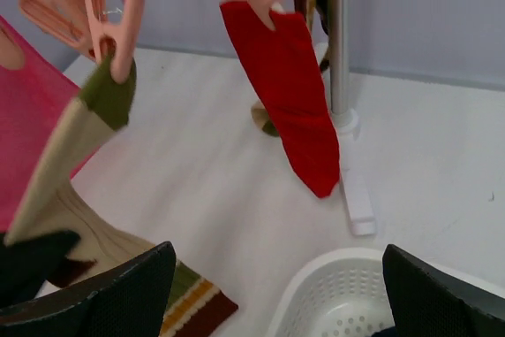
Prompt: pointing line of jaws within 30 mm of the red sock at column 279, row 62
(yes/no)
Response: yes

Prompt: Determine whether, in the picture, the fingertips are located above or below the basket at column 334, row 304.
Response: above

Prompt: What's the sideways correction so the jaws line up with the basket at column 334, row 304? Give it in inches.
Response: right: 2.3

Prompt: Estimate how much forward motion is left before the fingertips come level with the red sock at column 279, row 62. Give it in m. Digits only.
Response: 0.197

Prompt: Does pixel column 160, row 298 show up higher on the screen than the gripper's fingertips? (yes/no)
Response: no

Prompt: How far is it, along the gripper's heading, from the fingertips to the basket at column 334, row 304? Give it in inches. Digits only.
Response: 3.3

